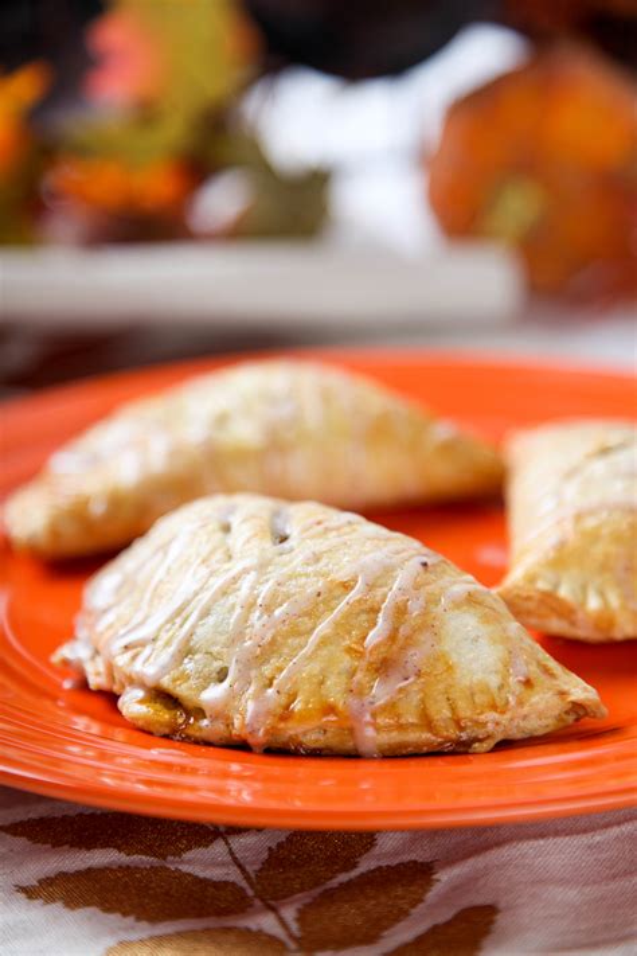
length (the pumpkin pasty near column 312, row 636) - 11.5 centimetres.
the pumpkin pasty near column 312, row 636 camera depth - 42.0 centimetres.
